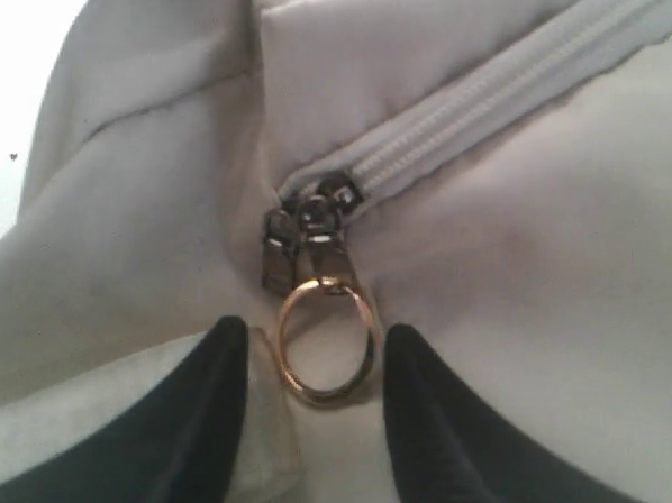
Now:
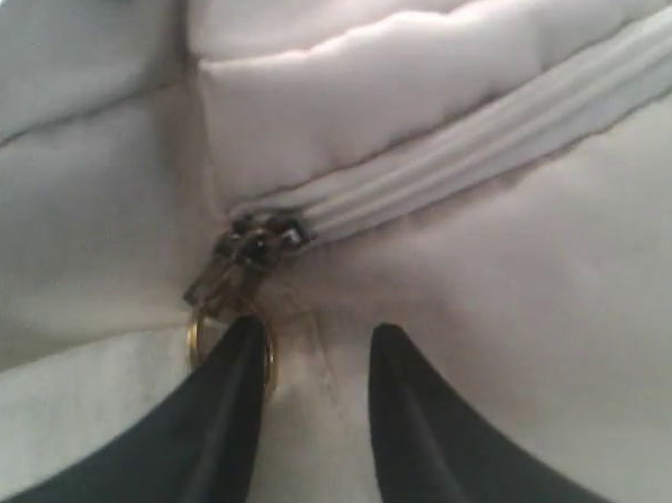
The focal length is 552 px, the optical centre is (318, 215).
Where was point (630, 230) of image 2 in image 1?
out of view
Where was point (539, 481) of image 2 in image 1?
on the gripper
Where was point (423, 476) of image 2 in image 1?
on the gripper
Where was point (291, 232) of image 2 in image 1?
[345, 190]
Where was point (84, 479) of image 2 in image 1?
on the gripper
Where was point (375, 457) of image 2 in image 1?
on the gripper
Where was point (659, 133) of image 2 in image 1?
out of view
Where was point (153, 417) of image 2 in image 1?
on the gripper
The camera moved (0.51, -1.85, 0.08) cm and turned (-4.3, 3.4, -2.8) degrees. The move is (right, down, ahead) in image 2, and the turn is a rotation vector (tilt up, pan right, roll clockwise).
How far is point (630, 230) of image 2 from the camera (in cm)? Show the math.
Match in image 1: out of view, so can't triangulate
Depth by eye ≈ 12.7 cm
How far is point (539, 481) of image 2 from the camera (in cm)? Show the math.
Match in image 1: it moves with the camera, so can't triangulate
Depth by eye ≈ 6.6 cm
